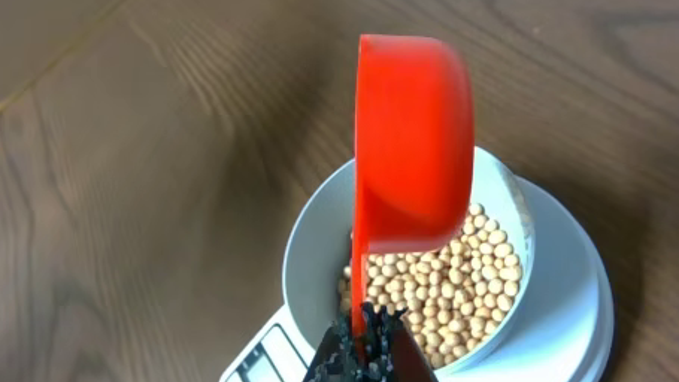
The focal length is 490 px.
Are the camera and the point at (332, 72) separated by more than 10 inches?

yes

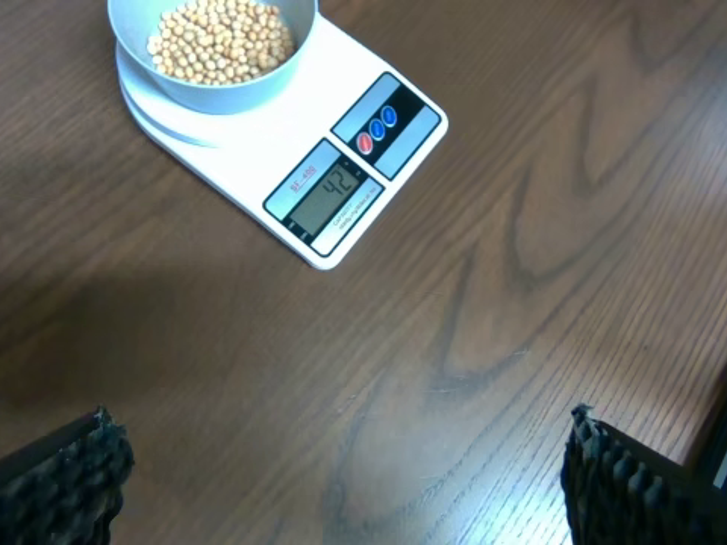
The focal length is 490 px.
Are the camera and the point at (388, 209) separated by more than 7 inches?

yes

